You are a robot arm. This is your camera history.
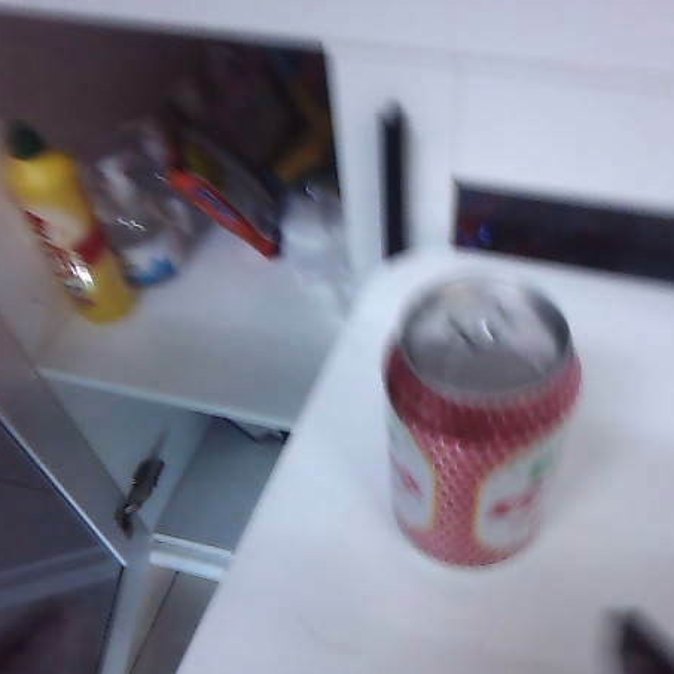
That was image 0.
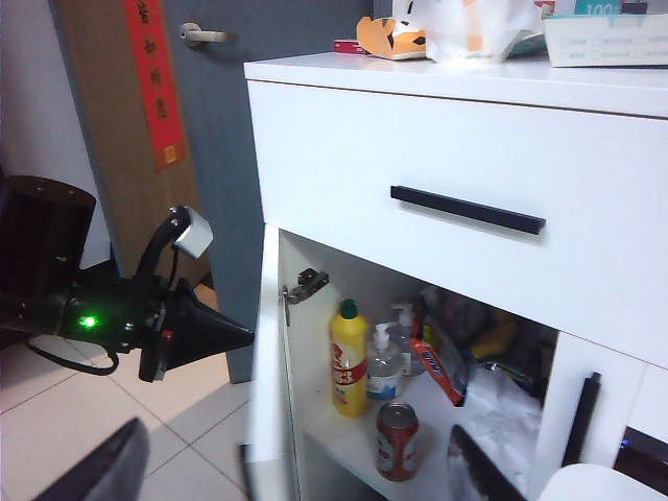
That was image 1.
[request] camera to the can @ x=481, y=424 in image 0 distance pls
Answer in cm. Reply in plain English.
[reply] The range from the camera to the can @ x=481, y=424 in image 0 is 20.2 cm.
